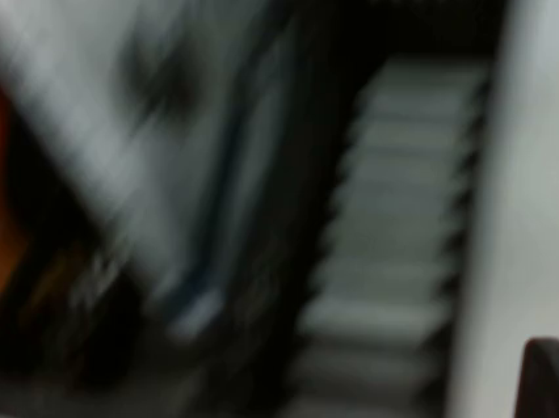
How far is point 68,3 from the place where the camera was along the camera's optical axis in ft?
0.798

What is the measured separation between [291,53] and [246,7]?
0.047m

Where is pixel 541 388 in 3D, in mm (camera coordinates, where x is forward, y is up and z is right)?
(109, -24, 35)

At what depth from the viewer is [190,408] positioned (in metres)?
0.267

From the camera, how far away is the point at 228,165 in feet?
1.194

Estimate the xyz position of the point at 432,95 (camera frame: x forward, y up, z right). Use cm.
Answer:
(42.2, 6.1, 8.1)

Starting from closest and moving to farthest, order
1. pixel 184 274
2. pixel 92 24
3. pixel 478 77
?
pixel 92 24, pixel 184 274, pixel 478 77

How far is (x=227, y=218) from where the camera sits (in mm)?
360

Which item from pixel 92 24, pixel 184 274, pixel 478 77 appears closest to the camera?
pixel 92 24

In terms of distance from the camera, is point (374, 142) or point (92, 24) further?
point (374, 142)

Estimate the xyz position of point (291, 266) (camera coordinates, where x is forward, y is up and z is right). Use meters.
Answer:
(0.358, -0.026, 0.006)

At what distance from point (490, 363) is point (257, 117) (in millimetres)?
155

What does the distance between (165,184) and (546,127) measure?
212 mm

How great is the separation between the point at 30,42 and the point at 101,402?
4.84 inches

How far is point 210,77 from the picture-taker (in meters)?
0.344

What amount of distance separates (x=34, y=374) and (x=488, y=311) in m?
0.198

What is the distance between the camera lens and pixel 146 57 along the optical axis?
0.954 feet

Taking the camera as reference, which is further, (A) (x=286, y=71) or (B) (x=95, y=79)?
(A) (x=286, y=71)

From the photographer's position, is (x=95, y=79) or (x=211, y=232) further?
(x=211, y=232)

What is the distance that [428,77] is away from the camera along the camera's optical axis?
430mm

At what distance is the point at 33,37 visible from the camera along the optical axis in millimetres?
229

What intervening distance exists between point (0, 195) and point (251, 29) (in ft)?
0.456

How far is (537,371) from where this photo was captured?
0.364ft
